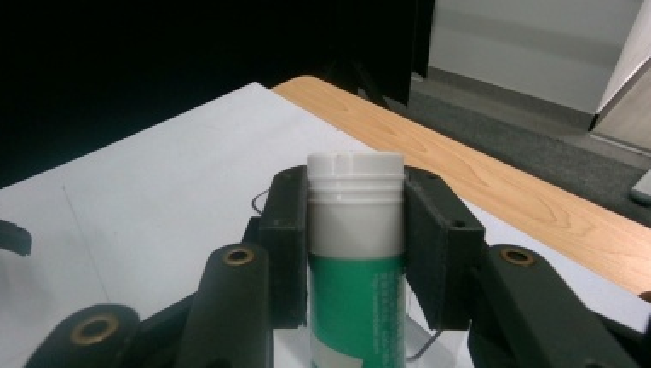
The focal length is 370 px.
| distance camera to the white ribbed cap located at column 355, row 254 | 90 millimeters |
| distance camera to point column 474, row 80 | 1692 millimeters |
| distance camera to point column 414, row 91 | 1798 millimeters |
